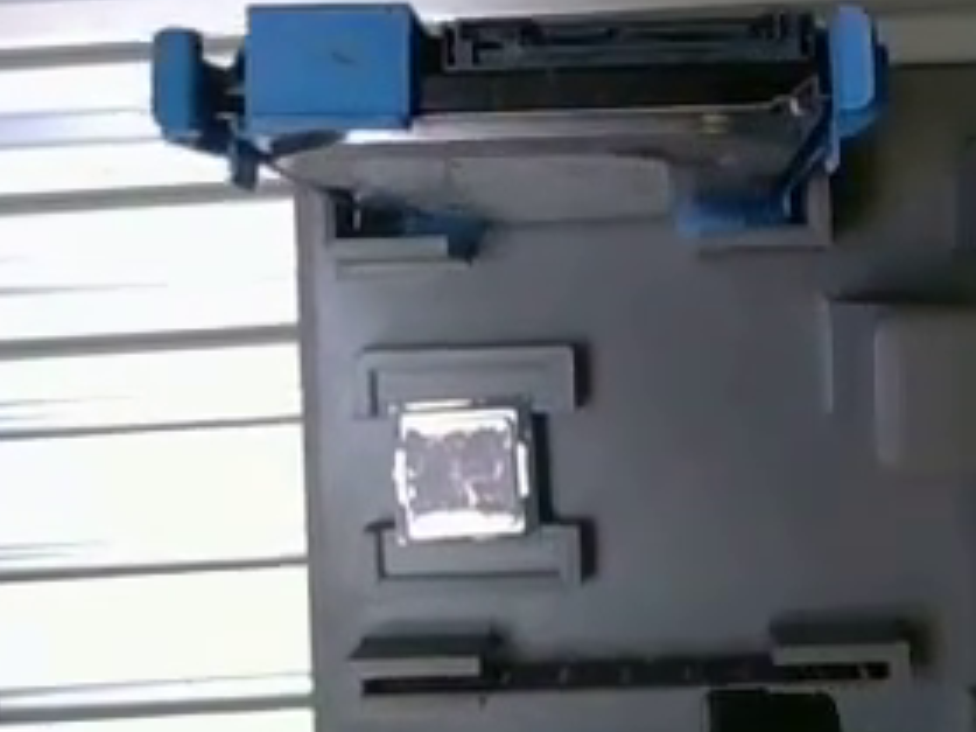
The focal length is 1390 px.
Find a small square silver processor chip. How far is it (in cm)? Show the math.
Pixel: (456, 453)
Edges: (397, 474), (533, 474)
Size in the image = 533 - 397 = 136 px
True size ~ 3.5 cm
Distance from the camera = focal length * true size / size in the image = 1390 * 3.5 / 136 = 35.8 cm
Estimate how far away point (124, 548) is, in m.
0.378
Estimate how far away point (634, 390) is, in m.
0.371
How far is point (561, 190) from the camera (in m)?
0.299
